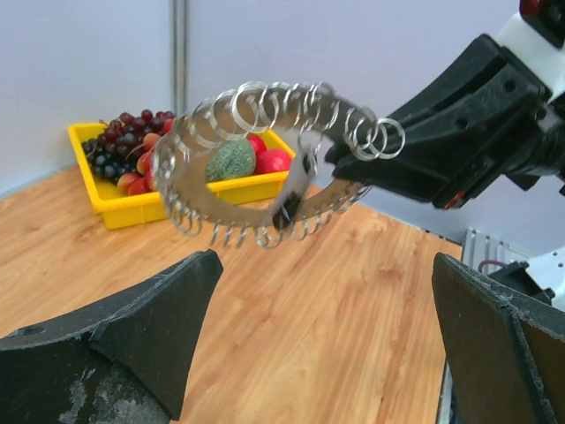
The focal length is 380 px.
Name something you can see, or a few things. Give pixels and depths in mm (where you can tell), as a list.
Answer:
- ring [199, 191]
- tray [133, 210]: 604 mm

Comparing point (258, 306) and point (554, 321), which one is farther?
point (258, 306)

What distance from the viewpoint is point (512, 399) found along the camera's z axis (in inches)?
3.14

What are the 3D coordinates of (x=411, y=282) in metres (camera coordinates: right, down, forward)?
(0.219, 0.119, 0.624)

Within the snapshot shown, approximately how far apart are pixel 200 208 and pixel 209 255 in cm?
7.7

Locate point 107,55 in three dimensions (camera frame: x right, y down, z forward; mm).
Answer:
(-317, -286, 734)

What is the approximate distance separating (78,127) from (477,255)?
77.1cm

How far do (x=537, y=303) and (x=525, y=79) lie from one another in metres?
0.168

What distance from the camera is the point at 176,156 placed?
202mm

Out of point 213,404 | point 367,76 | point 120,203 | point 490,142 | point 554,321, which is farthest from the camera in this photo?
point 367,76

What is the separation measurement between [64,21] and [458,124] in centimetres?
66.1

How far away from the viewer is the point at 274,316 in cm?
53.2

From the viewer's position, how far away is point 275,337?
50.6 cm

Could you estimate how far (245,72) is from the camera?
839 mm

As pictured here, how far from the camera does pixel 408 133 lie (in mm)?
228

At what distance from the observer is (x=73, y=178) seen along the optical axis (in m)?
0.700

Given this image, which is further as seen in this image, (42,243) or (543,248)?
(543,248)

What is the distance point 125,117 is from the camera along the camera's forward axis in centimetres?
69.4
